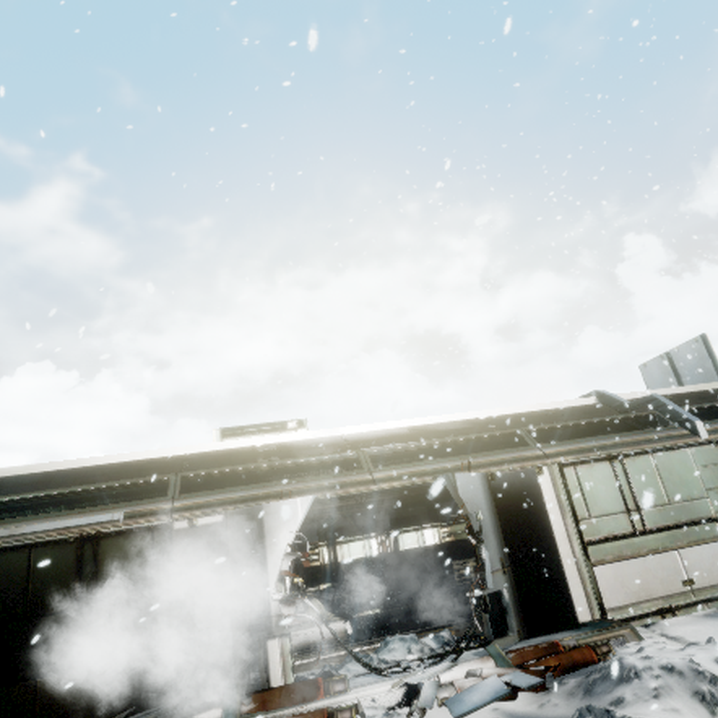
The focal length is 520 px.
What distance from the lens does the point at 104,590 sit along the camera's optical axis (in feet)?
26.4

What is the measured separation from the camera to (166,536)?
847 cm

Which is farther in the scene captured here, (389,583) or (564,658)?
(389,583)

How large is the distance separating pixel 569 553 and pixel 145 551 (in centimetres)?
737

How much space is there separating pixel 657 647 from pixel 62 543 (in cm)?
909

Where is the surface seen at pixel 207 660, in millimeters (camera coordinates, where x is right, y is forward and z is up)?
(-2333, 8193, -4615)

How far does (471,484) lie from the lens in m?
9.28

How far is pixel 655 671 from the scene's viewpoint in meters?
6.16

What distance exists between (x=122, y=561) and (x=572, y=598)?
7636 millimetres

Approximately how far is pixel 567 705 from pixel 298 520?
168 inches

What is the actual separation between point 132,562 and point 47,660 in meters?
1.59

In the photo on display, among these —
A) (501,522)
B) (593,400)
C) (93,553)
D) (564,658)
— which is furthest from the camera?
(593,400)

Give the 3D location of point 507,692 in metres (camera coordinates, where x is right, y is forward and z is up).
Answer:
(1.84, 6.72, -4.15)

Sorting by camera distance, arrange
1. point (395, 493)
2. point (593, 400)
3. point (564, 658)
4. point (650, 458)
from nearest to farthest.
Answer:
point (564, 658), point (650, 458), point (593, 400), point (395, 493)

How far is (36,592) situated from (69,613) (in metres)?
0.58

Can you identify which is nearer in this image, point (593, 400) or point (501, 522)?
point (501, 522)

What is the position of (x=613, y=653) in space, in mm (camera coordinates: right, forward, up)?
(3521, 7499, -4093)

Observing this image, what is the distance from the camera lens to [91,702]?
7577mm

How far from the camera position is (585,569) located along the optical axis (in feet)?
31.9

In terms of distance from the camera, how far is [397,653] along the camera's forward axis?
9.03m

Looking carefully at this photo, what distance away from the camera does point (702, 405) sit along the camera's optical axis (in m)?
12.6

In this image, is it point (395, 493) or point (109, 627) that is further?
point (395, 493)

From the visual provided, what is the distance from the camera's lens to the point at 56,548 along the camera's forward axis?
8120mm
